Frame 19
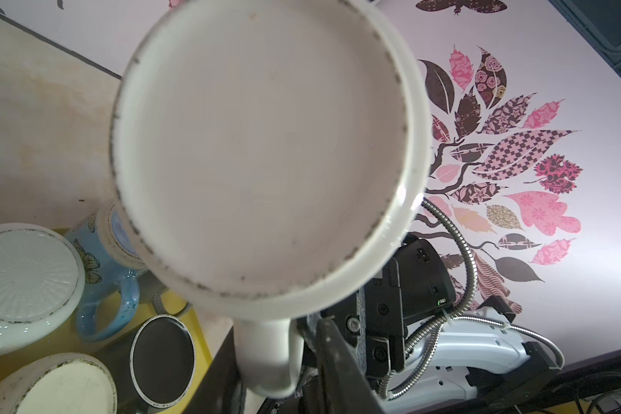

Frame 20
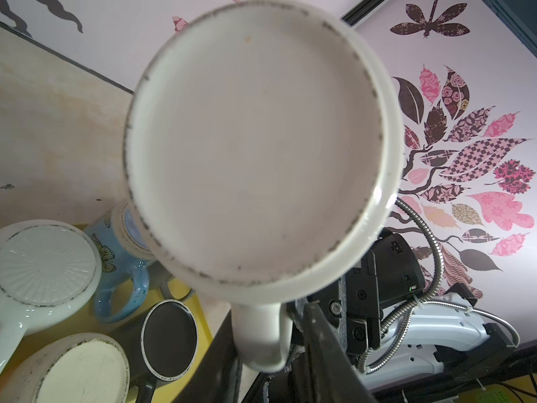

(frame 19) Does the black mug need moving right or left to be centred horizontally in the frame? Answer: Right.
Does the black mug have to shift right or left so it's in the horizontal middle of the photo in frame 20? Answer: Right.
